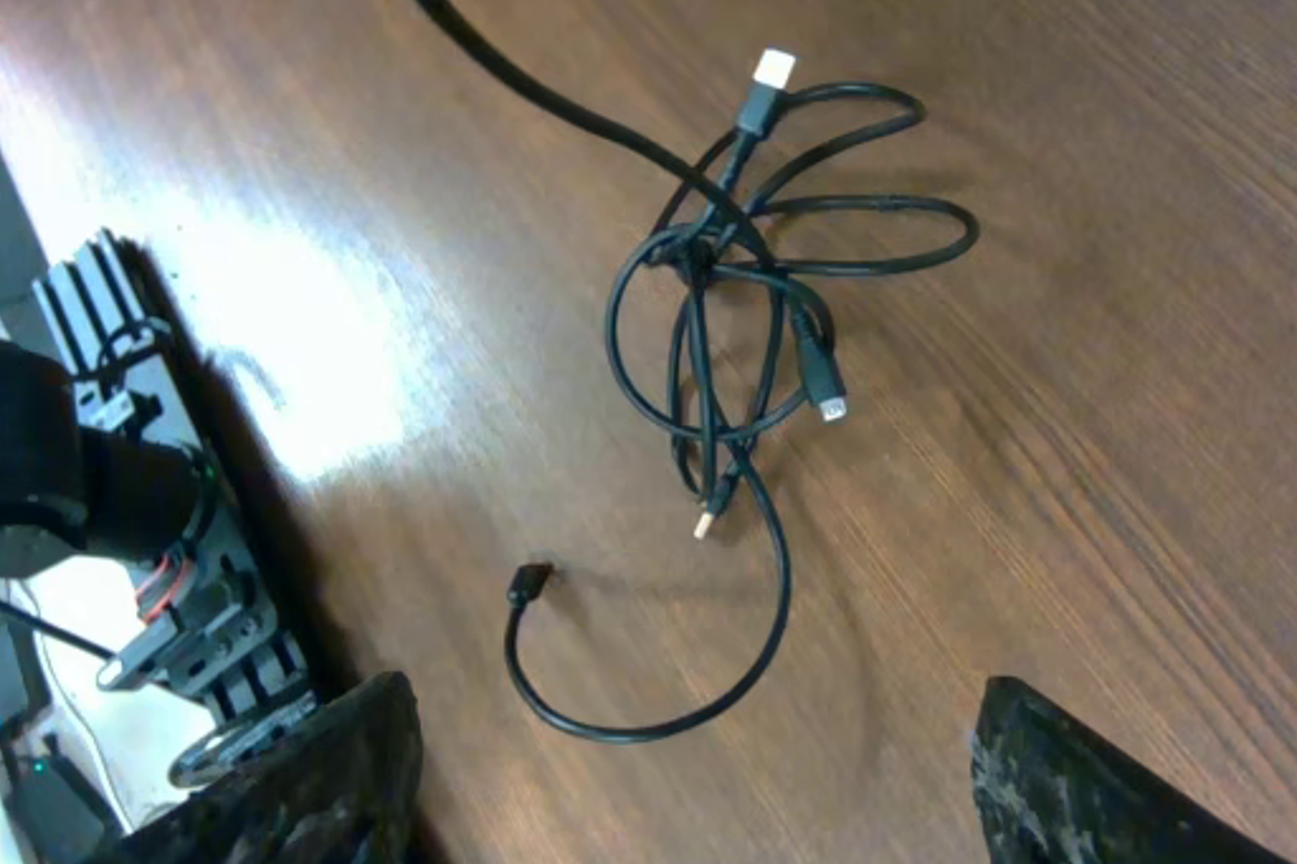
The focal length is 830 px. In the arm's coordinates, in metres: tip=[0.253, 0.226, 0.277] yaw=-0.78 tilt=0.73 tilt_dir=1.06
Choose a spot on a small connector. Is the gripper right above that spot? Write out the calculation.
Small connector: at (753, 120)
Going straight down, the gripper lands at: (848, 679)
Error right in the picture ≈ -0.033 m
Error up in the picture ≈ 0.262 m
Picture right, in the arm's axes = (cos(yaw), sin(yaw)) = (cos(-0.78), sin(-0.78)) = (0.711, -0.703)
Picture up, in the arm's axes = (-sin(yaw), cos(yaw)) = (0.703, 0.711)
Move = error right × picture right + error up × picture up = -0.033 × (0.711, -0.703) + 0.262 × (0.703, 0.711) = (0.161, 0.209) m
New position = tip + move = (0.253, 0.226) + (0.161, 0.209) = (0.414, 0.435) m
Length of the move = √(0.161² + 0.209²) = 0.264 m
Lined up (within 0.02 m)? 0.264 ≥ 0.02, so no
